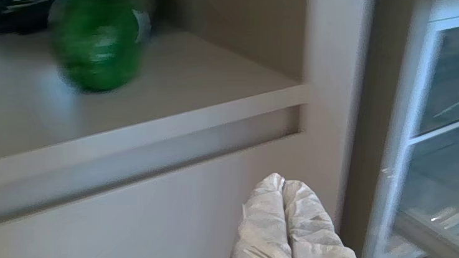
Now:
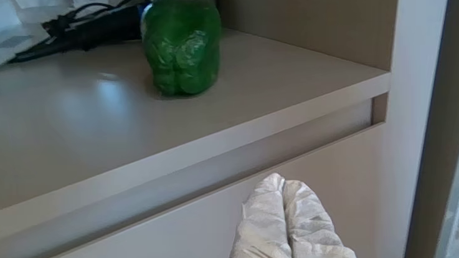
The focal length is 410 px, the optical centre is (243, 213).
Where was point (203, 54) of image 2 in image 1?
[116, 50]
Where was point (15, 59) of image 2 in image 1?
out of view
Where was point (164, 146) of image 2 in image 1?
[46, 141]
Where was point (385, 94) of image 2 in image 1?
[302, 105]
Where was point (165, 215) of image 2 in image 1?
[49, 211]
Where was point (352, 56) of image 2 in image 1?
[273, 65]
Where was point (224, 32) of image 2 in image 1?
[161, 29]
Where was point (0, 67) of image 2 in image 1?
out of view
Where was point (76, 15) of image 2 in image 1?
out of view
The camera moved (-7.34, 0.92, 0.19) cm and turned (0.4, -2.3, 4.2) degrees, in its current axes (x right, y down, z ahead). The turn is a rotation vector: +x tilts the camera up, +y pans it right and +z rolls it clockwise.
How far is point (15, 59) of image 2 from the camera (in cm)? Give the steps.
Match in image 1: out of view, so can't triangulate
Depth ≈ 54.6 cm
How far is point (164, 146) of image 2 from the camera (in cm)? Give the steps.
Match in image 1: (46, 141)
Lens distortion: small
Without the rotation = (46, 141) rotated by (-0.4, 2.3, -4.2) degrees = (62, 159)
Parallax in x = 62 - 164 = -102 px
Pixels from centre = 62 - 243 = -181 px
Depth = (focal length * move right - pixels from centre * move ahead) / parallax = (410 * (-7.34) - (-181) * 0.19) / (-102) = (-3009.4 - (-34.39)) / (-102) = -2975.01 / (-102) = 29.2 cm
